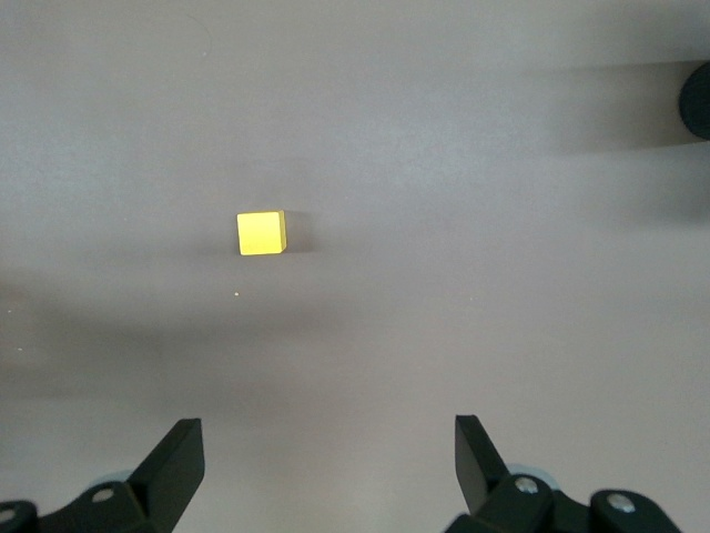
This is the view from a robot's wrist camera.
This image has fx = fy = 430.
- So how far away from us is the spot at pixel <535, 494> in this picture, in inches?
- 4.0 inches
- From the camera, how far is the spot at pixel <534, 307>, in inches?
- 22.5 inches
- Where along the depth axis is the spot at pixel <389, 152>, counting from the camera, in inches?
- 21.3 inches
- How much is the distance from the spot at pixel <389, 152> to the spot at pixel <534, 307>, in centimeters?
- 27.9 centimeters
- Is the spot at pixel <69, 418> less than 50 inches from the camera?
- yes
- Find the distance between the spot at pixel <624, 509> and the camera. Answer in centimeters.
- 9.3 centimeters
